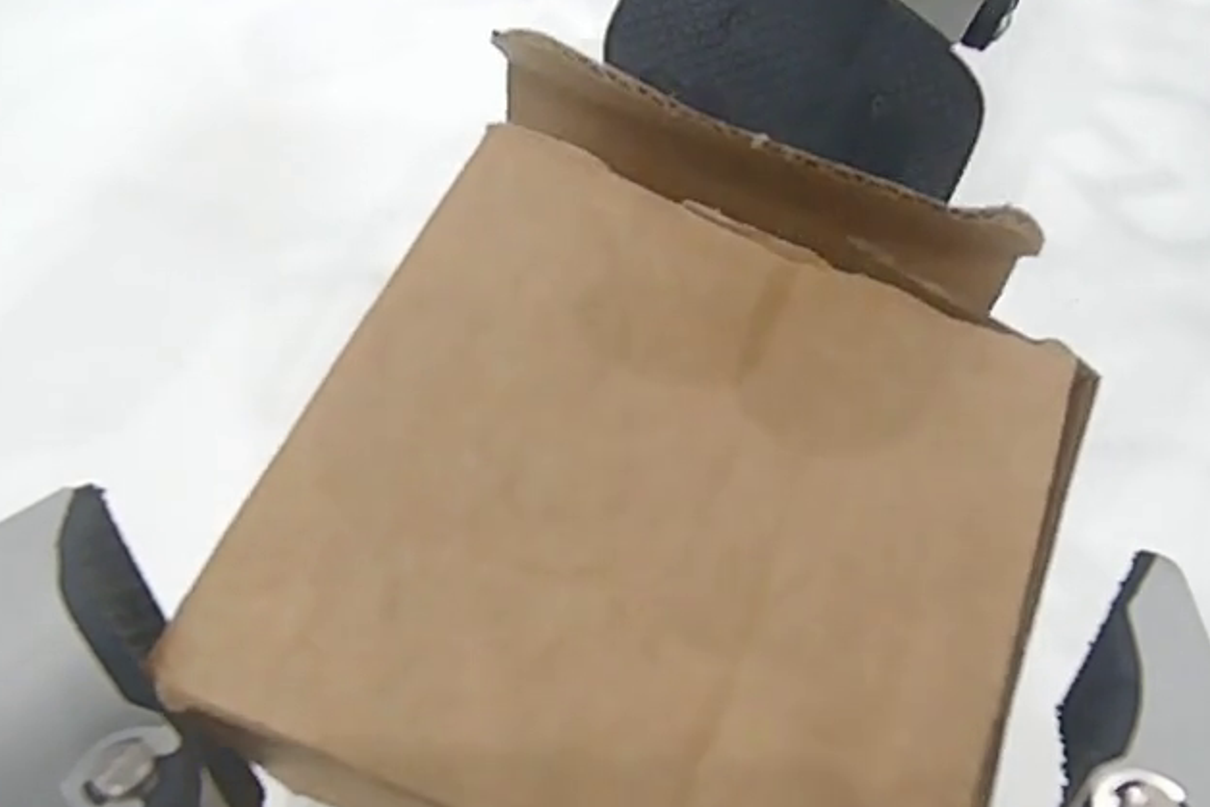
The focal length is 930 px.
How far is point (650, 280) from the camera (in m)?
0.113
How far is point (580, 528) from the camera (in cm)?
10.3
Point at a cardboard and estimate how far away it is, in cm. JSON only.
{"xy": [638, 567], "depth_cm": 10.0}
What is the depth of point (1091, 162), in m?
0.263
